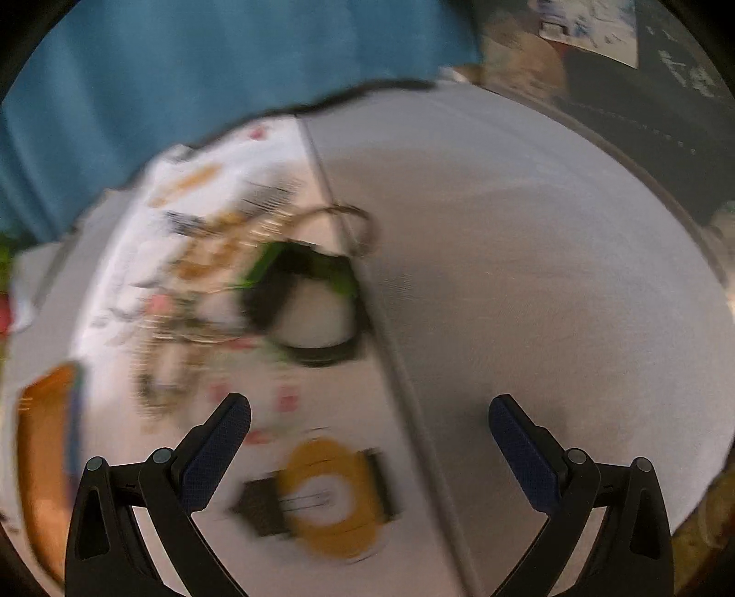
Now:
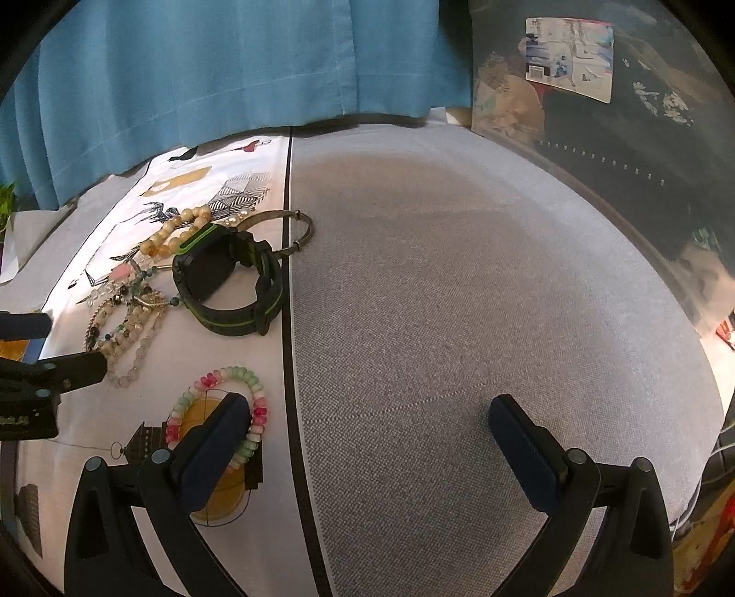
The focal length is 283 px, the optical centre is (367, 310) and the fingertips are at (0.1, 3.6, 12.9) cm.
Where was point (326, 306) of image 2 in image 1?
[420, 315]
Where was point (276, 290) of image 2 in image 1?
[361, 307]
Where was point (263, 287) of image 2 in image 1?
[353, 308]
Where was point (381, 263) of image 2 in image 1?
[458, 258]
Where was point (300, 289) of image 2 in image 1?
[382, 298]
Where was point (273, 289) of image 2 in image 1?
[359, 306]
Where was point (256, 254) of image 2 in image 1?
[329, 268]
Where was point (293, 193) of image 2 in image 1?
[333, 182]
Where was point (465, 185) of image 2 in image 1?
[505, 155]
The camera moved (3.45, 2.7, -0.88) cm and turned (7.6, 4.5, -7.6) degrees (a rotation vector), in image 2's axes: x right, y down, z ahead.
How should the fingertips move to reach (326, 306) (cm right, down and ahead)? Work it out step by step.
Match in image 1: (420, 315)
Lens distortion: small
Corrected for the turn = (420, 315) rotated by (-7.6, -4.5, 7.6) degrees = (394, 358)
Parallax in x = 394 - 326 = 68 px
Pixels from centre = 394 - 367 = 27 px
Depth = (focal length * move right - pixels from centre * move ahead) / parallax = (283 * 3.45 - 27 * (-0.88)) / 68 = (976.35 - (-23.76)) / 68 = 1000.11 / 68 = 14.7 cm
Right of the camera = (x - centre x) * depth / focal length = (326 - 367) * 14.7 / 283 = -2.1 cm
Down from the camera = (y - centre y) * depth / focal length = (306 - 310) * 14.7 / 283 = -0.2 cm
From the fingertips = (right, down, depth) - fingertips = (-2.1, -0.2, 14.7) - (0.1, 3.6, 12.9) = (-2.2, -3.8, 1.8) cm
Would the fingertips close on that exact spot? no
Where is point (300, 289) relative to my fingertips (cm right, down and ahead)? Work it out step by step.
Match in image 1: (382, 298)
Lens distortion: small
Corrected for the turn = (382, 298) rotated by (-7.6, -4.5, 7.6) degrees = (359, 336)
Parallax in x = 359 - 300 = 59 px
Pixels from centre = 359 - 367 = -8 px
Depth = (focal length * move right - pixels from centre * move ahead) / parallax = (283 * 3.45 - (-8) * (-0.88)) / 59 = (976.35 - 7.04) / 59 = 969.31 / 59 = 16.4 cm
Right of the camera = (x - centre x) * depth / focal length = (300 - 367) * 16.4 / 283 = -3.9 cm
Down from the camera = (y - centre y) * depth / focal length = (289 - 310) * 16.4 / 283 = -1.2 cm
From the fingertips = (right, down, depth) - fingertips = (-3.9, -1.2, 16.4) - (0.1, 3.6, 12.9) = (-4.0, -4.8, 3.5) cm
Would the fingertips close on that exact spot? no
